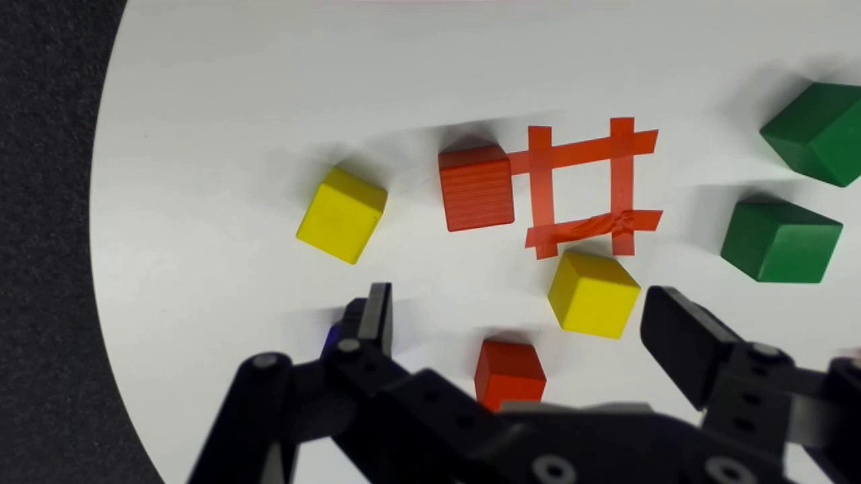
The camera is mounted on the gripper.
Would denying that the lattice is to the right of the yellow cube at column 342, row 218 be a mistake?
yes
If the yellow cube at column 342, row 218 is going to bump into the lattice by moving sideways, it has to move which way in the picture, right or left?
right
